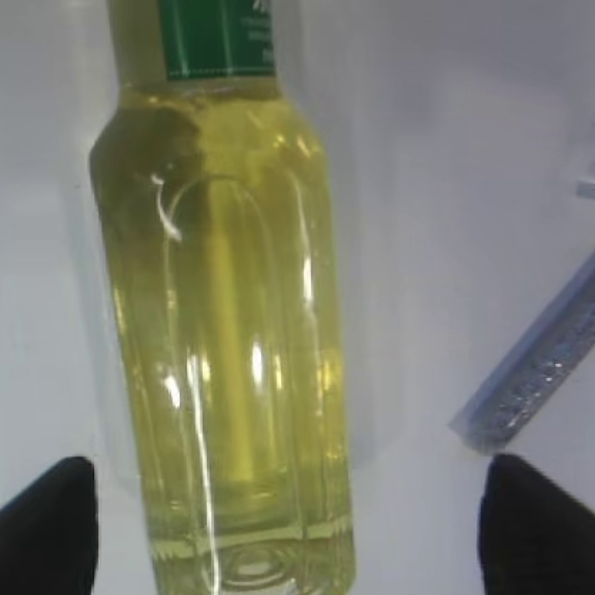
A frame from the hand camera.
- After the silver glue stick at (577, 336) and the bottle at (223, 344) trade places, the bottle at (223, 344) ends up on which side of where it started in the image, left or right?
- Right.
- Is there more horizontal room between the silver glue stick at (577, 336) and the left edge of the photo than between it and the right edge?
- Yes.
